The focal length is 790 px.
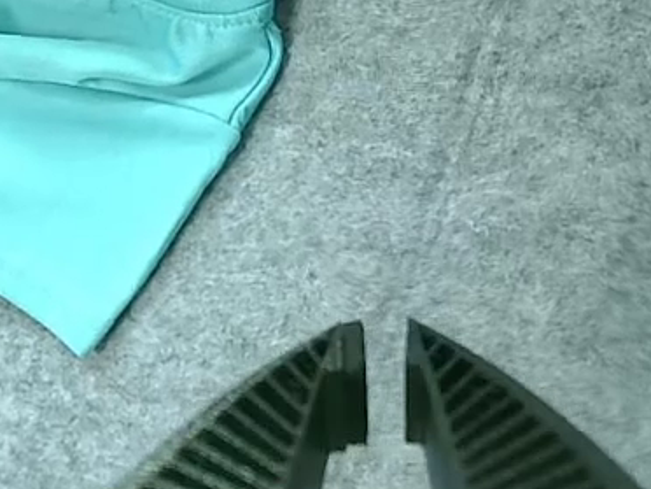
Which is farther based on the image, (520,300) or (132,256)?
(132,256)

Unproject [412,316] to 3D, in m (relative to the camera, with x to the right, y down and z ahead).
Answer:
(0.029, 0.024, 0.268)

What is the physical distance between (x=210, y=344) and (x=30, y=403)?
0.08m

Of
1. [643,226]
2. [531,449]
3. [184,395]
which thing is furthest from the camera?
[184,395]

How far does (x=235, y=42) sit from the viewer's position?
0.29 meters

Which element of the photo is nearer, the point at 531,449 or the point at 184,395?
the point at 531,449

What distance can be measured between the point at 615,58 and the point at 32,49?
0.21 metres

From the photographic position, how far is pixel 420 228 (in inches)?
10.62

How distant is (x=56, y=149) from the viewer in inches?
12.45

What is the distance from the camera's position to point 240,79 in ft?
0.96

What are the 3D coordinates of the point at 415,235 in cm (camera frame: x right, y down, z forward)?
(3.1, -0.3, 27.0)

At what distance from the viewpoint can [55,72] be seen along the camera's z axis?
0.31m

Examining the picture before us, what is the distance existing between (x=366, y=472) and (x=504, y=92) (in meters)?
0.14

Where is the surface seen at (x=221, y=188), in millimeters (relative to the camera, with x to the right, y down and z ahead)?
(-38, -21, 299)

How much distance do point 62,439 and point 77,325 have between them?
0.04m

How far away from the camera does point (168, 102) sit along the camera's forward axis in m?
0.30

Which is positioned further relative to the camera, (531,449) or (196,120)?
(196,120)

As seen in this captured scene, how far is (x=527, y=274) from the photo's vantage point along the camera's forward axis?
0.26m

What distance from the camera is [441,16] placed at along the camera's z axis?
27.6 centimetres

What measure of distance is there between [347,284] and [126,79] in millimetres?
113

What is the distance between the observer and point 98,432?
30.7cm

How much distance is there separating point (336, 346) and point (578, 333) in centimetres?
14.2

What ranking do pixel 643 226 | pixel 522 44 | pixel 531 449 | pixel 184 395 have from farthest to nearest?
pixel 184 395 > pixel 522 44 > pixel 643 226 > pixel 531 449
